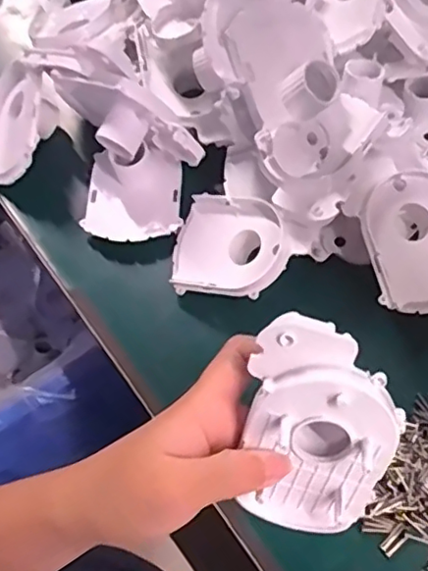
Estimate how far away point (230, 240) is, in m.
0.39
